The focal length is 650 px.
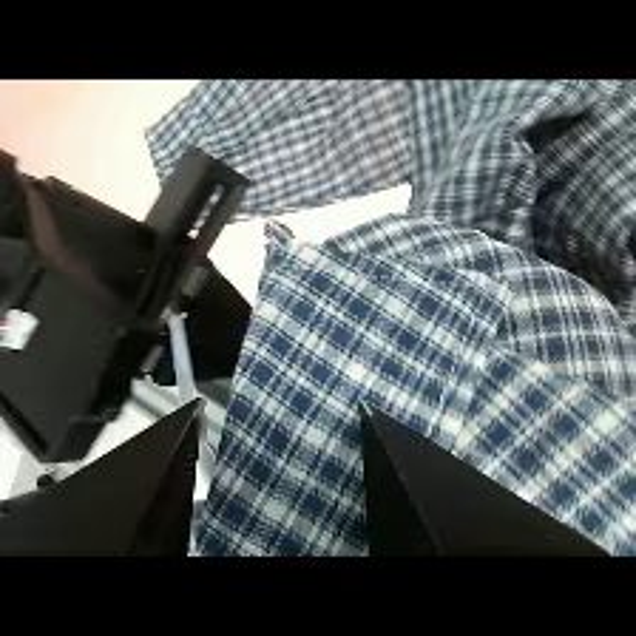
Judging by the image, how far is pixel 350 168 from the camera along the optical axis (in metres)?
0.487

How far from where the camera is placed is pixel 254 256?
53.0 cm

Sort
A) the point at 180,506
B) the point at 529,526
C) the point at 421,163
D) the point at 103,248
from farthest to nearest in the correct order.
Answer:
the point at 421,163
the point at 103,248
the point at 180,506
the point at 529,526

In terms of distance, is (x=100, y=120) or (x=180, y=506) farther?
(x=100, y=120)

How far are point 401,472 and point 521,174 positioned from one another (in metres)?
0.351

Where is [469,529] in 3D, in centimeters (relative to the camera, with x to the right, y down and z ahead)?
(2.9, 2.7, 9.8)

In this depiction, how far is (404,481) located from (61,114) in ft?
2.042

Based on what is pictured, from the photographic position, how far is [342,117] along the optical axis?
48.7 cm

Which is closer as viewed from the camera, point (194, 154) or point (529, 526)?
point (529, 526)

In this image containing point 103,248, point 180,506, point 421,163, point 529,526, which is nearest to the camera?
point 529,526

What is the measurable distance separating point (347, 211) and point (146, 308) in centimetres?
25.8

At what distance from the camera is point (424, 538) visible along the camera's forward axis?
0.105 metres

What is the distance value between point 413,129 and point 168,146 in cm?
21.3

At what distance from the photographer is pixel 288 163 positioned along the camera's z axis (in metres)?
0.512

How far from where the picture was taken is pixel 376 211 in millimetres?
478

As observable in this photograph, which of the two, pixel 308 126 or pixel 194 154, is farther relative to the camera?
pixel 308 126

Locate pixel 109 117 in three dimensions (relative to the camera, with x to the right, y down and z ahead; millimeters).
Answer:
(-154, -218, 604)

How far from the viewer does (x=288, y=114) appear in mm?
507

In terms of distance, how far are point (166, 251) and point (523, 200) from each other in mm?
255

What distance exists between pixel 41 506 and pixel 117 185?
1.764 feet

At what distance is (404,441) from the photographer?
13.2 cm

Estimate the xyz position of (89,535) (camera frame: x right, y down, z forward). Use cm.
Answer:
(-2.8, 2.8, 9.8)

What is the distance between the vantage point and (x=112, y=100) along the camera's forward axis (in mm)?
602
